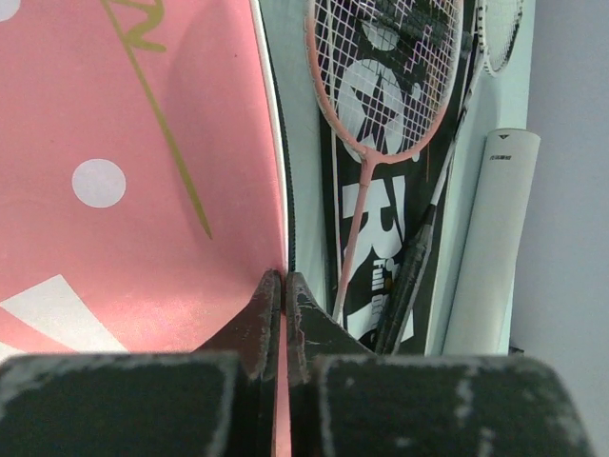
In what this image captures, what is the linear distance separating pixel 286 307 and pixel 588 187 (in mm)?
784

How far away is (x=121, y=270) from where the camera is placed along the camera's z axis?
0.199m

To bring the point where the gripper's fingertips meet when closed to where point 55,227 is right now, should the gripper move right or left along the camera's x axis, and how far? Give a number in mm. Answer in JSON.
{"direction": "left", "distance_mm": 109}

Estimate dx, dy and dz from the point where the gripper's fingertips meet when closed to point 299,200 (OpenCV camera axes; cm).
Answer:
(0.3, -4.1, 18.4)

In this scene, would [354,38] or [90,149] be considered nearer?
[90,149]

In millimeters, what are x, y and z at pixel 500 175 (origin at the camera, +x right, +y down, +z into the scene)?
(254, -69, 539)

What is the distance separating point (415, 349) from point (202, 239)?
342 mm

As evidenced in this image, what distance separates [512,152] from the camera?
53.5 centimetres

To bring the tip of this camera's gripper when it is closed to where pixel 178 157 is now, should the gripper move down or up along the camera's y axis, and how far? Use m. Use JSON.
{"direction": "up", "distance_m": 0.051}

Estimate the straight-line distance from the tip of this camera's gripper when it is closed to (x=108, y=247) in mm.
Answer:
100

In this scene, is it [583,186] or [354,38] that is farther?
[583,186]

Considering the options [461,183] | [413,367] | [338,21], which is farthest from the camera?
[461,183]

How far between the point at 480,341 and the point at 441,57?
352 millimetres

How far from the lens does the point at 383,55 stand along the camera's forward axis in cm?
37.5

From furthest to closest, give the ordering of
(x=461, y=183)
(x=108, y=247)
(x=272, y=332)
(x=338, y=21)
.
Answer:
1. (x=461, y=183)
2. (x=338, y=21)
3. (x=108, y=247)
4. (x=272, y=332)

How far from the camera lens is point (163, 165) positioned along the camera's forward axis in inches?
7.57

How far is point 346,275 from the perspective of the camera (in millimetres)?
364

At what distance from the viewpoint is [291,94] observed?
31.4 cm

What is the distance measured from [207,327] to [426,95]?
1.131 ft

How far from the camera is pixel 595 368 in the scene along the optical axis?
75.6cm

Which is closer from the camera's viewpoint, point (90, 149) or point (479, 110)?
point (90, 149)

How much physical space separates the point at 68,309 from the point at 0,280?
3.2 centimetres

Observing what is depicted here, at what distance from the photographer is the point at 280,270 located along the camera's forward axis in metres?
0.138

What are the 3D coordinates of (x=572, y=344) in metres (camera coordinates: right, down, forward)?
(0.500, 0.216, 0.775)

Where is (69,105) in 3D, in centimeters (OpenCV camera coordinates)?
(-10.5, -5.5, 17.9)

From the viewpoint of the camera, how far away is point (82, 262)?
0.635 ft

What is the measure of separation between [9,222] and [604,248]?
84.1 centimetres
